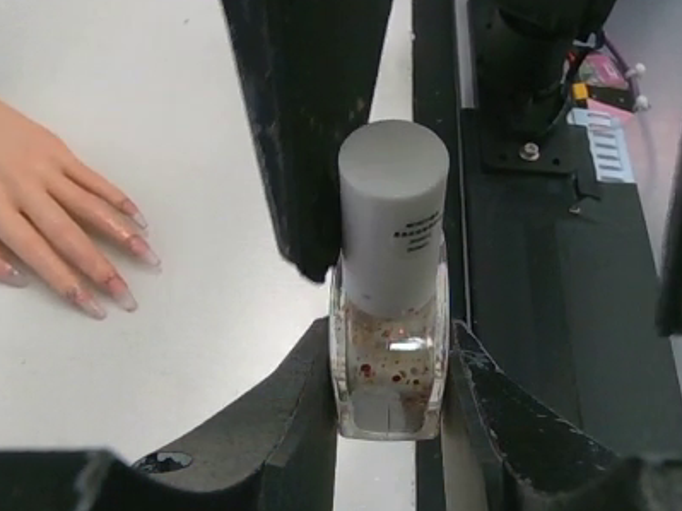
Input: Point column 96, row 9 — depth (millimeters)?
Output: around 544mm
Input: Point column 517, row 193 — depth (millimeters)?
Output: around 471mm
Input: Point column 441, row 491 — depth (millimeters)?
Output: around 374mm
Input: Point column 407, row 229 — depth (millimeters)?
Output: around 95mm
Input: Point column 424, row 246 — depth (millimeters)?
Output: around 101mm
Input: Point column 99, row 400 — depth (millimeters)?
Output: around 386mm
